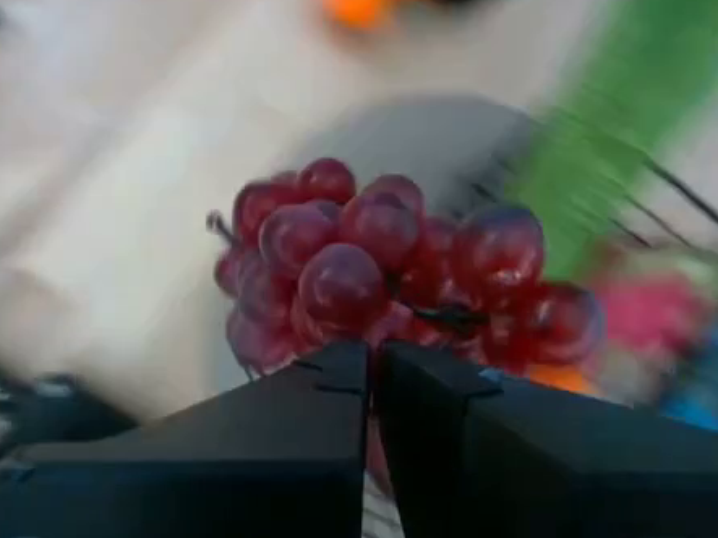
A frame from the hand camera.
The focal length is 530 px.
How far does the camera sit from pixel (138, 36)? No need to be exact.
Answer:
33 centimetres
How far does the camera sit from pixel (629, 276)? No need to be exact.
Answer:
35 centimetres
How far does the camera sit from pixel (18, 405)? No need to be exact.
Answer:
30 centimetres
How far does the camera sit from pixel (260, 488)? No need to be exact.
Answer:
3 centimetres
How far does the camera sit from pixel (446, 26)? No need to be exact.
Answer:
40 centimetres
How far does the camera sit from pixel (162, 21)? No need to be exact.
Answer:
33 centimetres
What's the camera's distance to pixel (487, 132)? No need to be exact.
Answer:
41 centimetres
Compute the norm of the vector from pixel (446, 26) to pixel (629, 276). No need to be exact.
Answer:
22 centimetres
